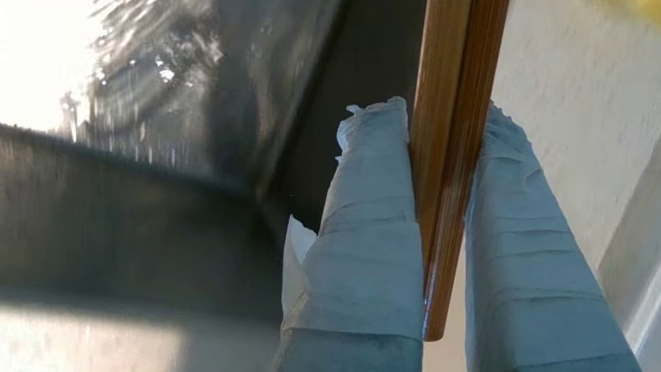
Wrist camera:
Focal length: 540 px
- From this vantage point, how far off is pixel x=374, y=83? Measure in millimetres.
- 391 mm.
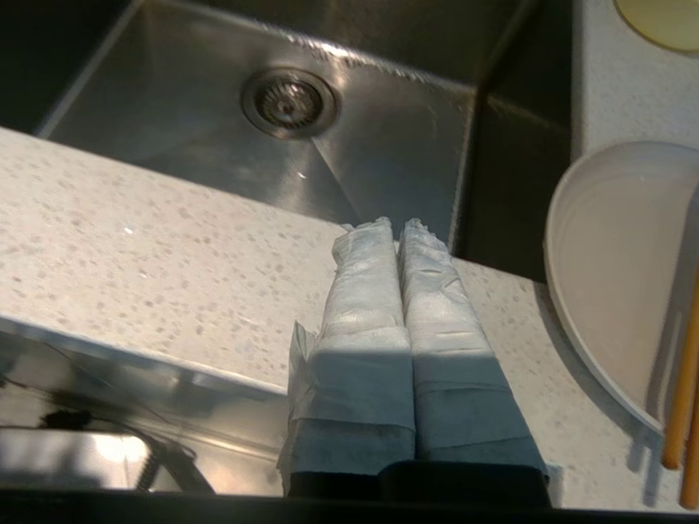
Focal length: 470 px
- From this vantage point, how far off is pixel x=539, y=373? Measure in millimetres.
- 247 mm.
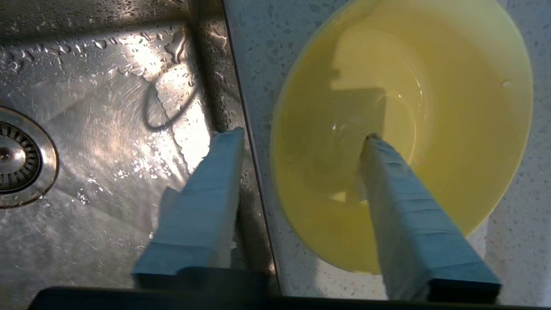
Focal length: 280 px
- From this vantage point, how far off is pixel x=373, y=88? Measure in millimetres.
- 152 mm.
